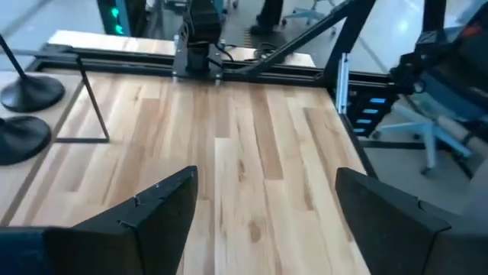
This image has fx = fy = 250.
left/right distance from the fingertips to the black candlestick holder at (34,92)
In meters, please. No need to be exact. Leave out the unit. Positive means left.
0.28
how much further forward from the fingertips to the black candlestick holder at (34,92)
In meters, please. No need to be exact. Leave out the unit.
0.22
